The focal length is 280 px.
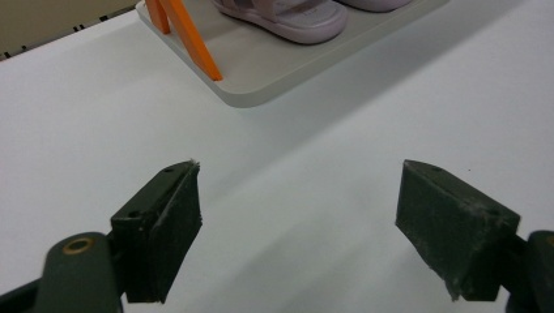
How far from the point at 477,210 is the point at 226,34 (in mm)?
245

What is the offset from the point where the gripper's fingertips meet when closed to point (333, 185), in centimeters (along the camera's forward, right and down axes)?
(3.6, 2.0, 0.8)

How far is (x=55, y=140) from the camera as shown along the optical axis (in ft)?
0.670

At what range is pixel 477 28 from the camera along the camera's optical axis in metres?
0.228

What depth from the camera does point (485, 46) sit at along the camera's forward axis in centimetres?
21.1

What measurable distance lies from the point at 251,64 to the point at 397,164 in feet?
0.432

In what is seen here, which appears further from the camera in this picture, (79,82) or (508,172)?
(79,82)

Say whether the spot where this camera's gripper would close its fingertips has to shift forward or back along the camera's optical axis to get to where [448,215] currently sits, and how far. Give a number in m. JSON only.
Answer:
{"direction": "back", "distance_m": 0.041}

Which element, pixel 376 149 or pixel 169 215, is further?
pixel 376 149

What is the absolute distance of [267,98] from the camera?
0.652 ft

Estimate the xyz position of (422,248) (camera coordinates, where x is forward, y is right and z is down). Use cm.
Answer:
(8.4, 4.3, 2.7)

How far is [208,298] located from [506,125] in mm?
183

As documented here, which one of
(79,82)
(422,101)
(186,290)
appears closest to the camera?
(186,290)

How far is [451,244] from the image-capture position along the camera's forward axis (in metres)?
0.072

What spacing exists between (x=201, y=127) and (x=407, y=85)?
0.469 feet

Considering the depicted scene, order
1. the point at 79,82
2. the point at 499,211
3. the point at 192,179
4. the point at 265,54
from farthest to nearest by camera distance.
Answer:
the point at 79,82, the point at 265,54, the point at 192,179, the point at 499,211

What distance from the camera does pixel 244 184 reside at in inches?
6.21

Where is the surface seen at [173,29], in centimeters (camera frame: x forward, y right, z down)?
(27.0, -10.0, -12.2)

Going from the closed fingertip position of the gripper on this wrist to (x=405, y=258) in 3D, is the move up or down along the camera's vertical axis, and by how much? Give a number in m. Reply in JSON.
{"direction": "down", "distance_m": 0.036}

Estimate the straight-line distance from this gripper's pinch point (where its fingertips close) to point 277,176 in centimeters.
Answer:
4.5

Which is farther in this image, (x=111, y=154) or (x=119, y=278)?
(x=111, y=154)

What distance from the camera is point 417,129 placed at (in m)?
0.167

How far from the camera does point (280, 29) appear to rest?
0.222 m

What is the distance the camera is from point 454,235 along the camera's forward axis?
7.1 centimetres

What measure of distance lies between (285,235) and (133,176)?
0.332ft

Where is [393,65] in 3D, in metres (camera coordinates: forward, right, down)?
(0.209, 0.087, -0.068)

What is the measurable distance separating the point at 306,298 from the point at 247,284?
1.01 inches
